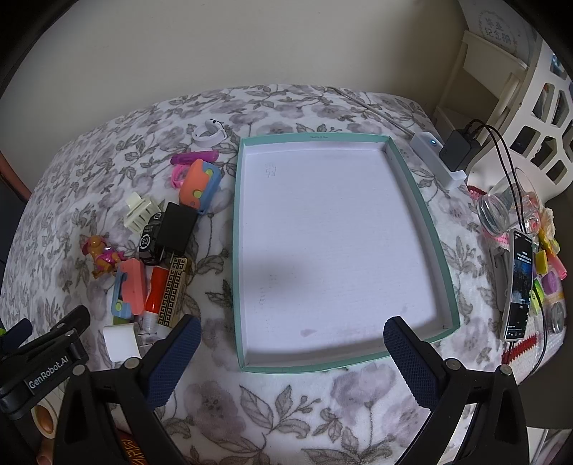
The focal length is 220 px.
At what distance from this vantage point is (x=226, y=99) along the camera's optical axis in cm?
38.5

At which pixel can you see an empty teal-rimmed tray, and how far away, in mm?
(409, 180), 262 mm

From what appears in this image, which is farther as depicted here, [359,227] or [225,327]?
[359,227]

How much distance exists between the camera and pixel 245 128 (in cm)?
33.6

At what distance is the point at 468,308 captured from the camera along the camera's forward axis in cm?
21.1

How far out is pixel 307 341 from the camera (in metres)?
0.204

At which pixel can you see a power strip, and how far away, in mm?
(438, 161), 278 mm

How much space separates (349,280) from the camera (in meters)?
0.227

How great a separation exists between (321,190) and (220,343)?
217mm

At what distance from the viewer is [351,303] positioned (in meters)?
0.218

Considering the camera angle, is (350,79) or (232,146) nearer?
(232,146)

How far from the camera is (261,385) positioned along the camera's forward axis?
7.35 inches

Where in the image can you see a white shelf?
(501, 82)

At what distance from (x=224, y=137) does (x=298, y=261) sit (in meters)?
0.250

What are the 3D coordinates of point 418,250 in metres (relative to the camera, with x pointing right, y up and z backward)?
(0.159, 0.002, -0.242)

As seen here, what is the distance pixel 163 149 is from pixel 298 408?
0.445m

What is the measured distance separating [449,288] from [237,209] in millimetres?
256

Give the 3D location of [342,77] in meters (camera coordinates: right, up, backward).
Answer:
(0.124, 0.419, -0.397)

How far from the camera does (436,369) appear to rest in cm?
5.9

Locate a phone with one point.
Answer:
(517, 282)

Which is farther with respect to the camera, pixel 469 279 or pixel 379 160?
pixel 379 160

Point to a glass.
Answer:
(505,207)
